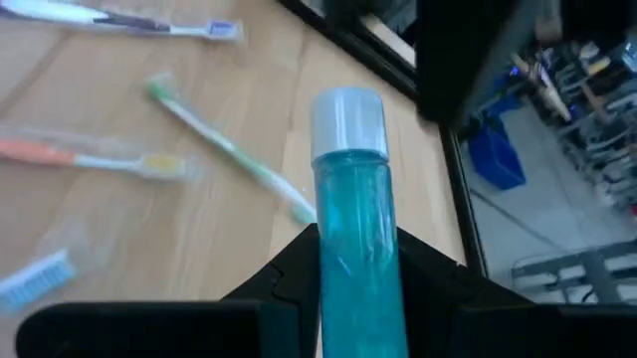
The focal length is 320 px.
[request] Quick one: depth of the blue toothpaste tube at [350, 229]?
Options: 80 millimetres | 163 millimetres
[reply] 80 millimetres
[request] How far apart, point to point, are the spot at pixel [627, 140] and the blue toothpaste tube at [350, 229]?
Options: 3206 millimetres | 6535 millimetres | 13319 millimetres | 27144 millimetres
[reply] 6535 millimetres
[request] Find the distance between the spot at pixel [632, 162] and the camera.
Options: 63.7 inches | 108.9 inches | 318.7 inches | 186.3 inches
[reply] 186.3 inches
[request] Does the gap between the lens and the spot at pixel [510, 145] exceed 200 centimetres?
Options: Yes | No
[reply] Yes
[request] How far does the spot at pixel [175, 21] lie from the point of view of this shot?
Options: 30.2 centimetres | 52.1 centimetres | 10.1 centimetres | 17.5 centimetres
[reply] 30.2 centimetres
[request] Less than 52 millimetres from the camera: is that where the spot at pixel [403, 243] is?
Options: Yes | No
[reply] No
